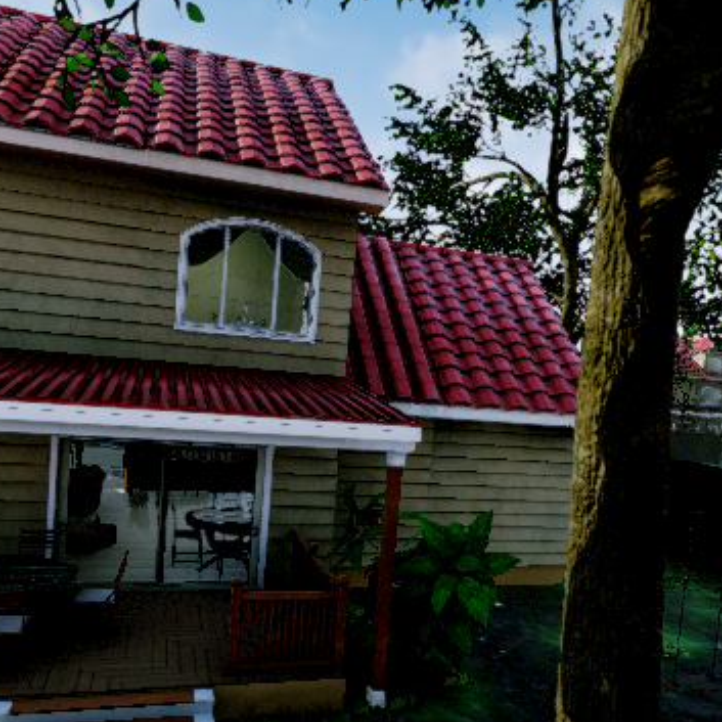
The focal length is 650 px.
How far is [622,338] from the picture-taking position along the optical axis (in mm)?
2821

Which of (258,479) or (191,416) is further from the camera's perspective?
(258,479)

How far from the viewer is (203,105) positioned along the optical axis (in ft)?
33.7

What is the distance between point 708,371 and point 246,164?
5207cm

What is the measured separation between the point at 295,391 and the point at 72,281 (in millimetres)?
3462

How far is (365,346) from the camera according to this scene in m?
11.4

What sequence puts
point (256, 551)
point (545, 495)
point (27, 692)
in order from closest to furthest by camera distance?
point (27, 692) → point (256, 551) → point (545, 495)

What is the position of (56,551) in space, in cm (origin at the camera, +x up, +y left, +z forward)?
(-263, 418, 876)

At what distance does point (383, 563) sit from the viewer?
694 centimetres

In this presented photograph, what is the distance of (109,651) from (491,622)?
5.69 metres

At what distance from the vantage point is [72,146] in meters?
8.42

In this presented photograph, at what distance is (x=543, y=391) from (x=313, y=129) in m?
5.90

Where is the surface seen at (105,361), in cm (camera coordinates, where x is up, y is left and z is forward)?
(-4, 336, 867)

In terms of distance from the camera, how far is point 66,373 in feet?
24.2

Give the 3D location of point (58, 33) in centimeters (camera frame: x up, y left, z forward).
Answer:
(542, 508, 1164)

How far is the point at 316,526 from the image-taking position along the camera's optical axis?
9.73 metres

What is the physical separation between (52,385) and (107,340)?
2474 millimetres

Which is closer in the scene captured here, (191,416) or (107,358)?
(191,416)

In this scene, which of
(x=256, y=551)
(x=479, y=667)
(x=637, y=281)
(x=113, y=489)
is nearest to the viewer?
(x=637, y=281)

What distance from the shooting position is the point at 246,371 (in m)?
9.36

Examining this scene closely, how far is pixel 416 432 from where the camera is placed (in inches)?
268

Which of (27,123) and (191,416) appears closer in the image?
(191,416)

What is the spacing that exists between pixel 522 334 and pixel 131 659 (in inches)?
369
